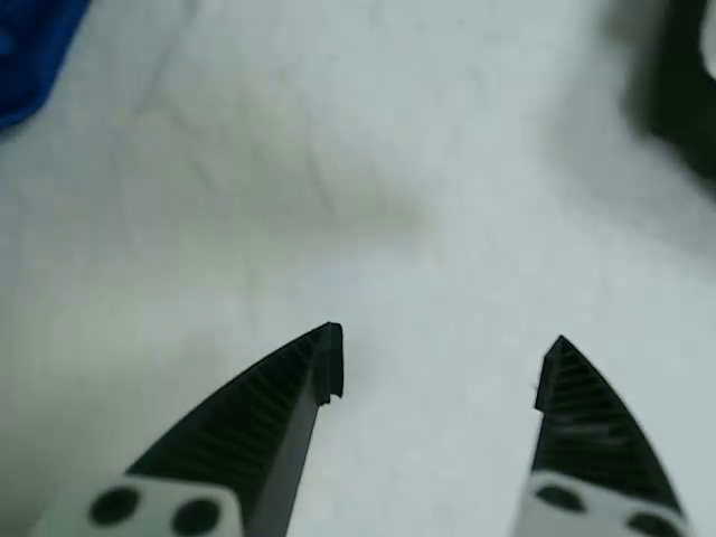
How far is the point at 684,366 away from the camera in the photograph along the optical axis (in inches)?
7.14

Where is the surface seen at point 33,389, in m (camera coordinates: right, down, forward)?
(-0.110, 0.039, 0.165)

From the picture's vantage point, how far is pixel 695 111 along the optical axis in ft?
0.493

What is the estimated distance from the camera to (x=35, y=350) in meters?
0.164

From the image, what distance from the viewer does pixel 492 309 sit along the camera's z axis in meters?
0.175

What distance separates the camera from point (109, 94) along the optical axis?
0.160 metres

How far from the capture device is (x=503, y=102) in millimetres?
170

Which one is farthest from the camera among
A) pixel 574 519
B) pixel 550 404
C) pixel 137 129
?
pixel 137 129

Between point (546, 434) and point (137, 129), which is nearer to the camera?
point (546, 434)

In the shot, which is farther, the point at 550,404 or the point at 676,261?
the point at 676,261

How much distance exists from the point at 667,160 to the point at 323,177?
0.119 m

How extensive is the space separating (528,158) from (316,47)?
0.079 metres

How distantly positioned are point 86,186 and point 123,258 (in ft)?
0.084

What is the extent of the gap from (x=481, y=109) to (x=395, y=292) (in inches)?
2.68

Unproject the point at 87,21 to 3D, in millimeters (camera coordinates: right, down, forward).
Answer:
(-88, -77, 158)

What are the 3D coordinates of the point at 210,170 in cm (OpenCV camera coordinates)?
(-5.1, -3.2, 16.4)

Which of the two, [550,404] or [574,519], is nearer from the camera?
[574,519]

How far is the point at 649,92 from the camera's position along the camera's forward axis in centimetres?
17.2

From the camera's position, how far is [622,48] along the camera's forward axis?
0.563 feet

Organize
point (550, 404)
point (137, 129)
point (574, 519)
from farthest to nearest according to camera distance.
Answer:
1. point (137, 129)
2. point (550, 404)
3. point (574, 519)

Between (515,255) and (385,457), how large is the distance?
0.083 meters

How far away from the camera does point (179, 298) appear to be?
166mm
